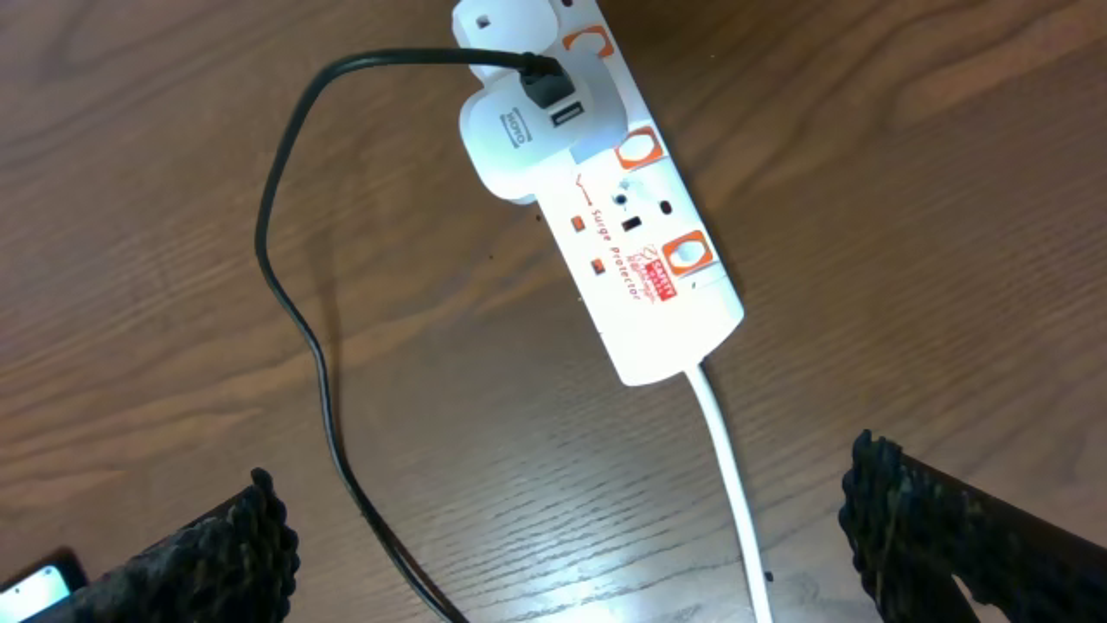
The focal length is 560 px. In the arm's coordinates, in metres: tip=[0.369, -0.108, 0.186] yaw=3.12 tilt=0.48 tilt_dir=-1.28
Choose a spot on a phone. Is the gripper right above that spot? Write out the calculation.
Phone: pixel (56, 578)
Where the gripper would land: (610, 386)
Offset right in the image ≈ -0.335 m
Offset up in the image ≈ -0.123 m
Image right, in the arm's axes = (cos(yaw), sin(yaw)) = (cos(3.12), sin(3.12)) = (-1.000, 0.022)
Image up, in the arm's axes = (-sin(yaw), cos(yaw)) = (-0.022, -1.000)
Move = offset right × image right + offset up × image up = -0.335 × (-1.000, 0.022) + (-0.123) × (-0.022, -1.000) = (0.338, 0.116) m
New position = tip + move = (0.369, -0.108) + (0.338, 0.116) = (0.707, 0.008) m
Length of the move = √(0.338² + 0.116²) = 0.357 m
Lined up (within 0.02 m)? 0.357 ≥ 0.02, so no
